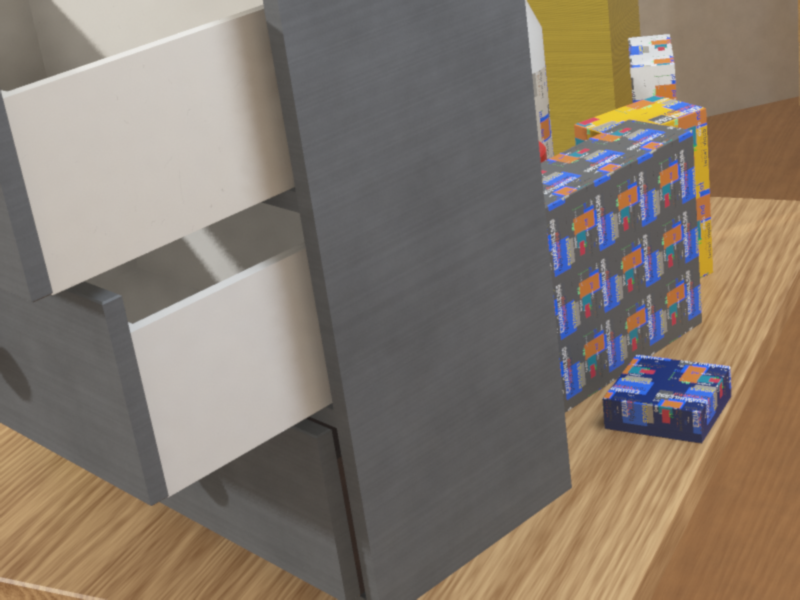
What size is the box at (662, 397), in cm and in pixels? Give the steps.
Actual size ~ 8.5 cm
Opposite edges: (609, 390), (724, 406)
Size in the image = sqrt((724 - 609)**2 + (406 - 390)**2) = 116 px
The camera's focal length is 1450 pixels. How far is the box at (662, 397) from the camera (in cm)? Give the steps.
Distance from the camera = focal length * actual size / size in the image = 1450 * 8.5 / 116 = 106.2 cm
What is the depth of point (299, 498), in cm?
89.9
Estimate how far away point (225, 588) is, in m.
0.96
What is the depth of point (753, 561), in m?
2.24
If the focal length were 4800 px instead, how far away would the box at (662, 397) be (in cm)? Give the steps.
Distance from the camera = focal length * actual size / size in the image = 4800 * 8.5 / 116 = 351.7 cm
